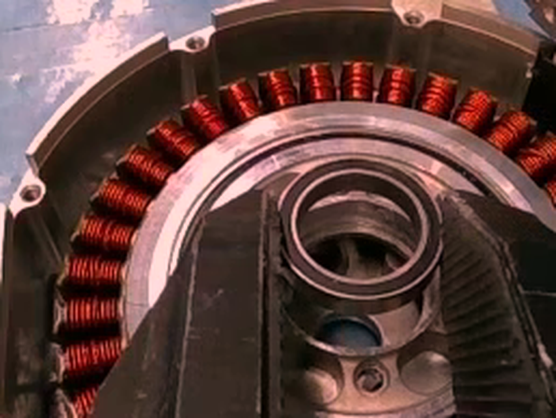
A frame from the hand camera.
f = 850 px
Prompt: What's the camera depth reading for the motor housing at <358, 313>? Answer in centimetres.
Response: The motor housing at <358, 313> sits about 10.1 cm away.

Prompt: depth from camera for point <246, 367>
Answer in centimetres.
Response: Somewhere near 6.9 cm.

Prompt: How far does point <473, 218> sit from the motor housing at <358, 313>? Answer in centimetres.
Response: About 1.8 cm, straight-line.

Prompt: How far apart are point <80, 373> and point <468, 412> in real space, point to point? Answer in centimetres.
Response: Best guess: 4.7 cm.

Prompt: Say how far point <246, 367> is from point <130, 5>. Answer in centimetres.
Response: ~12.4 cm

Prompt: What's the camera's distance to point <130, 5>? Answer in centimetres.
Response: Point <130, 5> sits about 17.7 cm away.

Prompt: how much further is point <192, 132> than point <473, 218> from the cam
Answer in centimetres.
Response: Approximately 3.2 cm.

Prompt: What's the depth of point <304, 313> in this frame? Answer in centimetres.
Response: I'd estimate 10.3 cm.

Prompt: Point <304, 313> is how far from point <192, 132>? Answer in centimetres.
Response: 3.7 cm

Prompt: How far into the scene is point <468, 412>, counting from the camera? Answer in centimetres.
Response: Looks like 8.9 cm.

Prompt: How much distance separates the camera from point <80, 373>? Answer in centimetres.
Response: About 10.7 cm from the camera.

